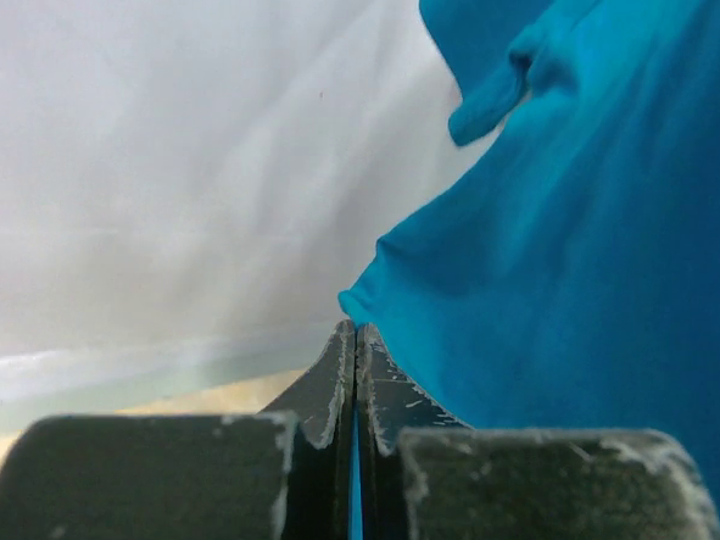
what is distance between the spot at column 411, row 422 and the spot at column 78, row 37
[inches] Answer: 7.8 inches
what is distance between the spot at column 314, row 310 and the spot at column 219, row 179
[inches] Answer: 6.4 inches
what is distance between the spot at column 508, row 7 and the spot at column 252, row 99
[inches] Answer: 5.1 inches
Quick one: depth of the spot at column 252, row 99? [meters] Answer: Estimated at 0.247 meters.
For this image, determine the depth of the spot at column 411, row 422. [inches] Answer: It's 3.0 inches away.
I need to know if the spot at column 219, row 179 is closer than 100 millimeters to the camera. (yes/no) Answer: No.
